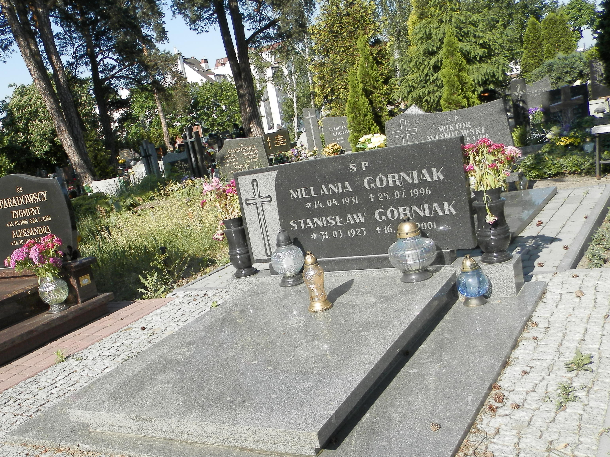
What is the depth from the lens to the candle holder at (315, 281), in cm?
343.9
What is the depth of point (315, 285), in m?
3.376
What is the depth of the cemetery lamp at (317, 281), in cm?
343.9
